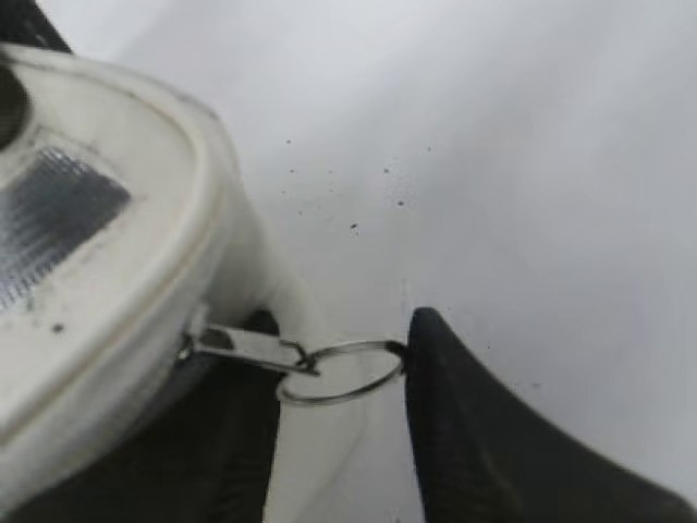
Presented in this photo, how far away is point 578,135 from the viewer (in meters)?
0.18

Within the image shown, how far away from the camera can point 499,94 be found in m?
0.19

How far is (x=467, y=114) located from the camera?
0.630 ft

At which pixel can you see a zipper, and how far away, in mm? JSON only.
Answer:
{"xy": [233, 347], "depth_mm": 98}

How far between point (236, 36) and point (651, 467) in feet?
0.71

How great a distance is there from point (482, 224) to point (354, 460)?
0.08 m

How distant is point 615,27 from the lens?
191mm

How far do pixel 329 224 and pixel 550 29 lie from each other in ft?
0.35

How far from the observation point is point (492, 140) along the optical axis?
18.6 centimetres

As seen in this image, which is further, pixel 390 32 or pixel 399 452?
pixel 390 32

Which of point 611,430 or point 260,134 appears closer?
point 611,430

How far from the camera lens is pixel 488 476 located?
0.206ft

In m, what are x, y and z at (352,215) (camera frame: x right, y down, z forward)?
(0.000, -0.009, 0.188)

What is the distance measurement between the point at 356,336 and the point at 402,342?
0.01 metres

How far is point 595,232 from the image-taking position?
0.17 meters

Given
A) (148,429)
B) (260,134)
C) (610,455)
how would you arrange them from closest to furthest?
(148,429), (610,455), (260,134)

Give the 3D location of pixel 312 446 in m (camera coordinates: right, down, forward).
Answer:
(-0.011, 0.060, 0.157)

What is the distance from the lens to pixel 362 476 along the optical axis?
6.01 inches
